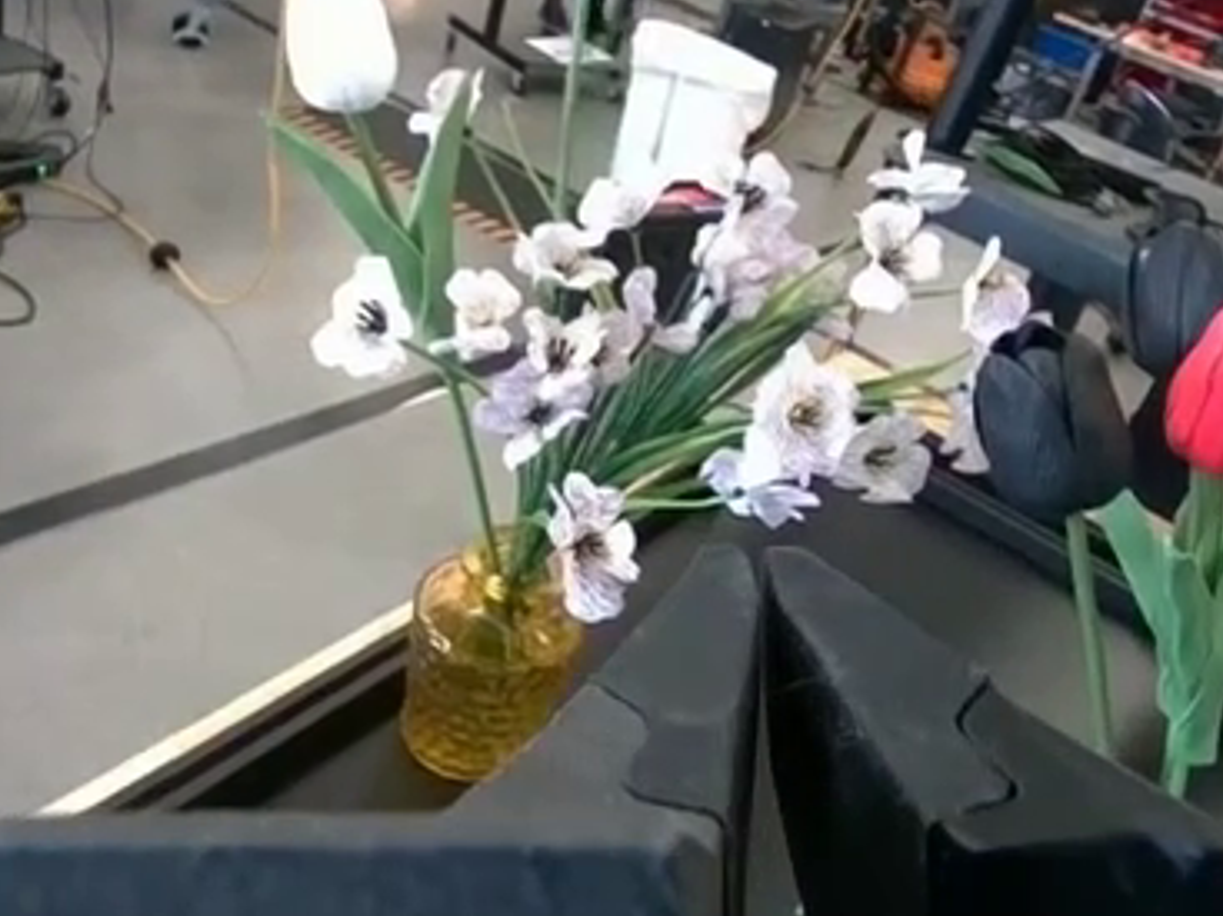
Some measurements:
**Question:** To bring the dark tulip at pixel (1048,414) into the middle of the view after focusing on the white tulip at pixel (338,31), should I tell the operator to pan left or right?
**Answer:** right

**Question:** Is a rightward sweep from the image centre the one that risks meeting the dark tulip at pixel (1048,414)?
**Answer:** yes

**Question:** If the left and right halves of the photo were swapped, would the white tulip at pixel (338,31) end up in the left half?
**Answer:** no

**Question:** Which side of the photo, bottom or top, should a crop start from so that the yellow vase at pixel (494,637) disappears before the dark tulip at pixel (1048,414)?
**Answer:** bottom

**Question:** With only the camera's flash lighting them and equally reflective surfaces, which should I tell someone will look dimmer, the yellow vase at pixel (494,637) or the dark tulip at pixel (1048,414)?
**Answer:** the yellow vase

